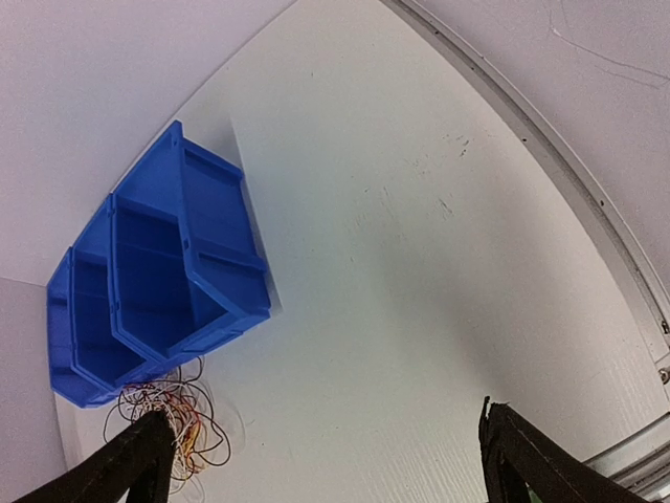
The picture puts the surface at <318, 259> at a depth of 36 centimeters.
Of the surface at <483, 82> and the surface at <322, 46>, the one farther from the camera is the surface at <322, 46>.
Weighing the surface at <247, 478> against the surface at <121, 411> for camera distance, the nearer is the surface at <247, 478>.
When the surface at <629, 149> and the surface at <314, 249> are compared by distance to the camera, the closer is the surface at <629, 149>.
Going straight from the surface at <318, 259> to the surface at <322, 46> covers 29 centimeters.
The 3D distance between the surface at <247, 478> and the surface at <121, 411> comes to 30 centimeters.
